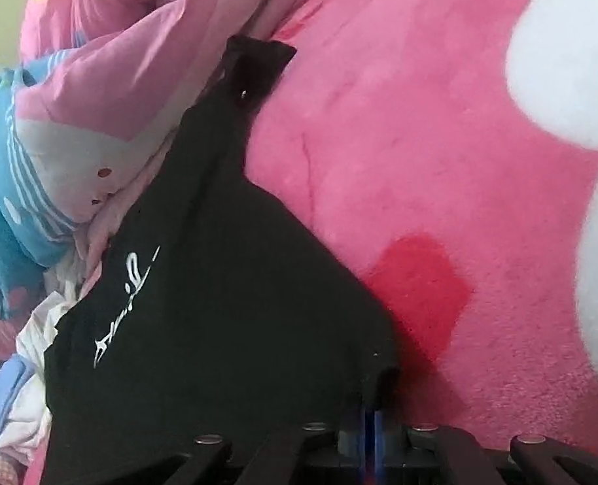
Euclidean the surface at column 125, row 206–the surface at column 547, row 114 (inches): 26.5
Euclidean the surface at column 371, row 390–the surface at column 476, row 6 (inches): 7.2
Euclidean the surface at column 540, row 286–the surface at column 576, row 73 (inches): 2.9
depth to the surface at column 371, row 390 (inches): 5.9
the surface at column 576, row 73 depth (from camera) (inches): 5.4
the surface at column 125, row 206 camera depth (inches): 28.3
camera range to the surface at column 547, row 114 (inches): 5.5
